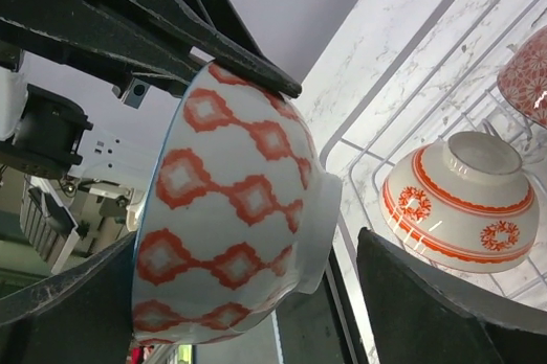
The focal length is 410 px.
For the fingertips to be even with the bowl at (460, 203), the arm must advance 80mm.
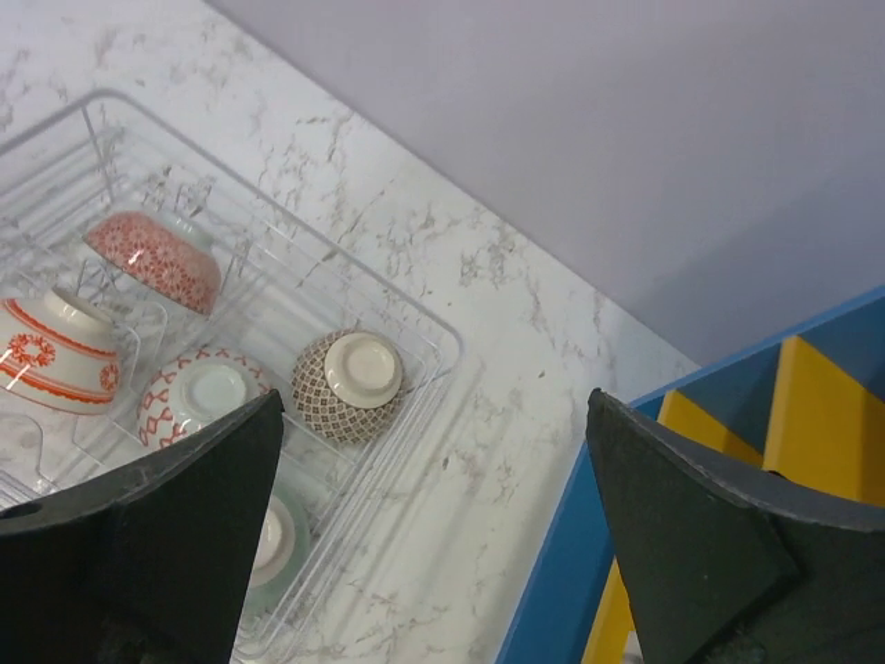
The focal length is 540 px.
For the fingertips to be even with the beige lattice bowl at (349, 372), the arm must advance 207mm.
